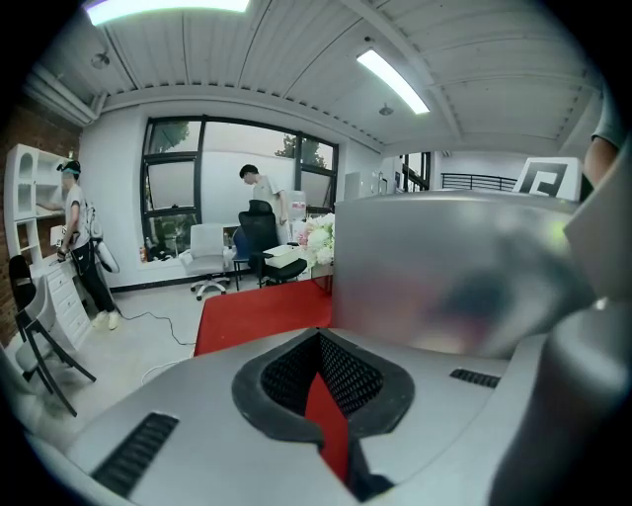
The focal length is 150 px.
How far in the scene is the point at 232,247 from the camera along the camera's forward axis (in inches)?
82.76

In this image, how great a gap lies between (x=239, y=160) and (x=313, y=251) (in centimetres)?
254.9

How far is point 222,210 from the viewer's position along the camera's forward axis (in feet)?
6.923

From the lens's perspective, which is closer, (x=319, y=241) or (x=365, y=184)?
(x=319, y=241)

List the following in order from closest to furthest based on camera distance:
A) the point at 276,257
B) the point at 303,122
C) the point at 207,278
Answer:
the point at 276,257
the point at 207,278
the point at 303,122

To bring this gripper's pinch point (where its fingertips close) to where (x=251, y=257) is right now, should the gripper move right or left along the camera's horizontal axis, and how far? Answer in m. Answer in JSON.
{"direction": "left", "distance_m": 0.647}

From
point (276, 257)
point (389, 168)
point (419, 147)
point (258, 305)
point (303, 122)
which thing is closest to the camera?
point (258, 305)

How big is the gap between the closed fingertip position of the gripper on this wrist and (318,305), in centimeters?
28.3

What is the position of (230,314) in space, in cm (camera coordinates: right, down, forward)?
(-20.3, 14.0, 31.9)

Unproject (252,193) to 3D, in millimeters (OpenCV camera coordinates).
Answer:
(-1046, -1061, 2282)

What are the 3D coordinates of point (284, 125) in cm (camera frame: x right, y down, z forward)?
(-52.7, -231.1, 209.8)

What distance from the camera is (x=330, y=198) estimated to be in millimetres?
3168

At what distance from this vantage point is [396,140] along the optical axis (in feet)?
8.736

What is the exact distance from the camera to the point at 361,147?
2798 mm

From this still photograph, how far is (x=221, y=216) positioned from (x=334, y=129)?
8.304 feet

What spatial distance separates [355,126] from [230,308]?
3.586 m

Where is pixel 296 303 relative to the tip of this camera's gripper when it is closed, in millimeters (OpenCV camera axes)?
(-56, 72, 275)

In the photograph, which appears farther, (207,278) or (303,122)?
(303,122)

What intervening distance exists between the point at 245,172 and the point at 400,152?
3348mm

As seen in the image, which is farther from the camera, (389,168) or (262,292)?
(389,168)

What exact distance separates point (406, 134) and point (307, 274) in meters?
3.485

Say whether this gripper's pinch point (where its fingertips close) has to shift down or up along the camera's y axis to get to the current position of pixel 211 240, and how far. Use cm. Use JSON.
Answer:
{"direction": "up", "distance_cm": 26.9}

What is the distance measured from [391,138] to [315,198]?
7.388 feet

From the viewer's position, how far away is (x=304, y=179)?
2729 mm

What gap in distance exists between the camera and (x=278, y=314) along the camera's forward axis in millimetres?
341

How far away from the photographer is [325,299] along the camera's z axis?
0.407 meters

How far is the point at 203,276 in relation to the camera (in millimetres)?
1899
